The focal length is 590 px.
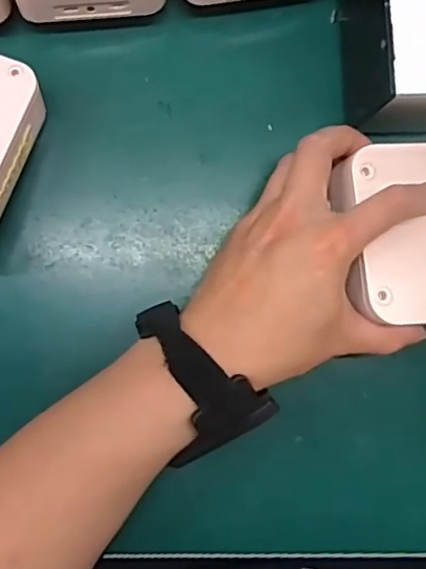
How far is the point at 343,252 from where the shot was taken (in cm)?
30.3

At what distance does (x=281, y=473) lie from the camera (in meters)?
0.390

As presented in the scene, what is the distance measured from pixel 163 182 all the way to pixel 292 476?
0.201 metres

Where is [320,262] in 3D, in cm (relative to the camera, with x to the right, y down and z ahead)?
(5.3, -1.2, 29.9)

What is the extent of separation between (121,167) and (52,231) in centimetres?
6.1

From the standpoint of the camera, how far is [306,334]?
1.001 feet

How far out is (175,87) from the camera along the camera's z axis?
38.2cm

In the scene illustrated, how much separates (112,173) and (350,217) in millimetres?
159

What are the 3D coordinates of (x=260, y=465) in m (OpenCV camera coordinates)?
(0.027, 0.109, 0.382)

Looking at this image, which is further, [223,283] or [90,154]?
[90,154]

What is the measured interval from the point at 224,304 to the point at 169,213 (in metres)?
0.096

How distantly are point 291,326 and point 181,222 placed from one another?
4.53 inches

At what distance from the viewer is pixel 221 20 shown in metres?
0.387

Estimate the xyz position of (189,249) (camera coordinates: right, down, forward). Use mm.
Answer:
(-15, -23, 380)

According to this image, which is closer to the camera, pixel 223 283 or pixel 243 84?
pixel 223 283

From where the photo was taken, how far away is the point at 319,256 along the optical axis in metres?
0.299

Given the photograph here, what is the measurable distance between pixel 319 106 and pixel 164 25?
0.386 ft

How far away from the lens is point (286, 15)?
0.387 m

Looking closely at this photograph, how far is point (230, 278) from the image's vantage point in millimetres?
317

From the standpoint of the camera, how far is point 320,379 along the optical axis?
15.19 inches
